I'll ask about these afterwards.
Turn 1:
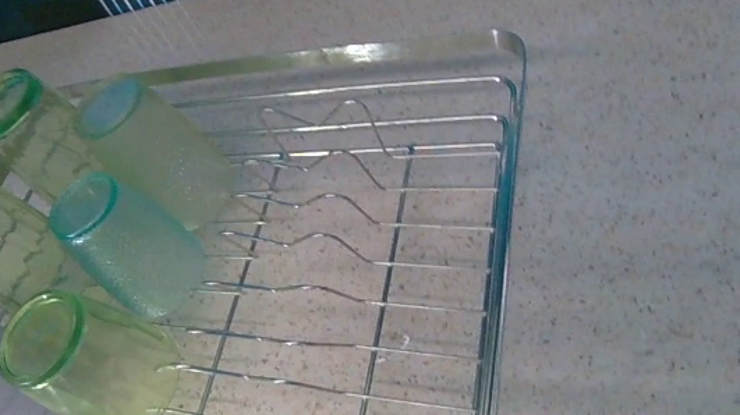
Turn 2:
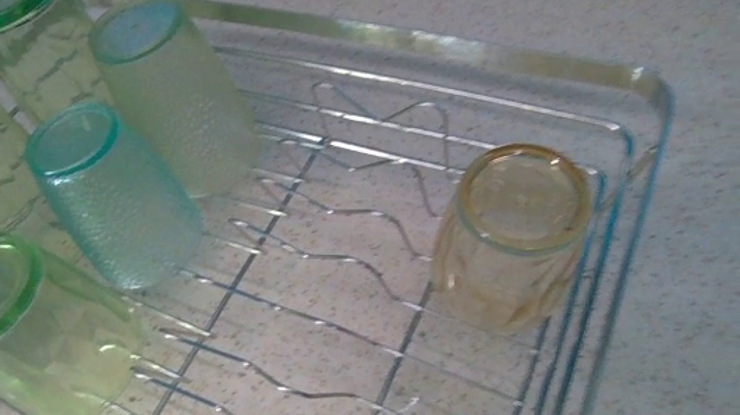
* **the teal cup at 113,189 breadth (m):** 0.065
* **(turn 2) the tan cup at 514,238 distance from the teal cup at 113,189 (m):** 0.199
